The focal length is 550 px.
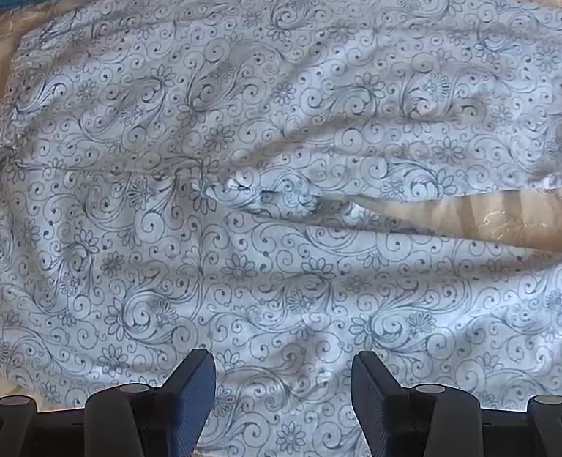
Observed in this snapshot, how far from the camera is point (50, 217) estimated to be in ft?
1.093

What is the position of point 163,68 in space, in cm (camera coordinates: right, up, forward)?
(-8.3, 11.4, 37.1)

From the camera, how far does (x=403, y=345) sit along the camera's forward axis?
0.297m

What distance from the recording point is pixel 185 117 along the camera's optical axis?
0.357 meters

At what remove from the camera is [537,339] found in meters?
0.289

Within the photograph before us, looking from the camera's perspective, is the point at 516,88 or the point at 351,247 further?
the point at 516,88

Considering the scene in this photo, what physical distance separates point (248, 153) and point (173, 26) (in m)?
0.130

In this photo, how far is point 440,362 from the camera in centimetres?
29.1

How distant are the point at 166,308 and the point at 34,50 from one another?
24.8 centimetres

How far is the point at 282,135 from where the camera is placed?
0.346 m

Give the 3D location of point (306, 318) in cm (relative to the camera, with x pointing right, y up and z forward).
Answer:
(1.5, -5.1, 30.5)

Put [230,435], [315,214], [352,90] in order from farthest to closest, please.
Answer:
[352,90], [315,214], [230,435]

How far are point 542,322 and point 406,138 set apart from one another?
14.1cm

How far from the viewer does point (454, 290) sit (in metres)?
0.288

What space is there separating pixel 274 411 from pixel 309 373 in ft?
0.094

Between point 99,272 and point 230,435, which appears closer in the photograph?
point 230,435

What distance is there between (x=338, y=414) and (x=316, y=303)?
0.207 feet

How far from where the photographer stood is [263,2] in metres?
0.383

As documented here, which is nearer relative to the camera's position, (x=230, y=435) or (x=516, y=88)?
(x=230, y=435)

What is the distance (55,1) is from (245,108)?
0.225 metres

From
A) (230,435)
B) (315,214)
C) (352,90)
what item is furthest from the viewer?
(352,90)

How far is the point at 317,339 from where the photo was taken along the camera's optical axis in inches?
11.89

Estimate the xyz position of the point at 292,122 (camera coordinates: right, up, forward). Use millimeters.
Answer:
(7, 69, 351)
